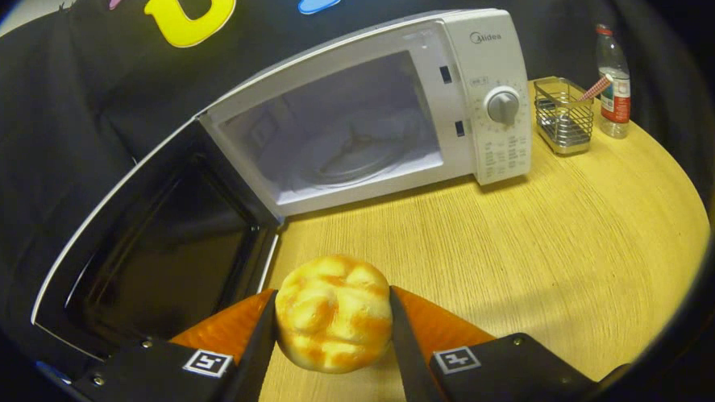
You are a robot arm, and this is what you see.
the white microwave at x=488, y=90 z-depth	220 mm.
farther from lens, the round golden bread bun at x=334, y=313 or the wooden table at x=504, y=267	The wooden table.
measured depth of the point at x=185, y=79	558 mm.
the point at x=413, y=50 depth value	208 mm.
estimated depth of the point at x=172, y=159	230 mm.
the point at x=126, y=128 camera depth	634 mm.
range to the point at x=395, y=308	125 mm.
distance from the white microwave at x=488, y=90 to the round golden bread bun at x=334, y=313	257 mm.
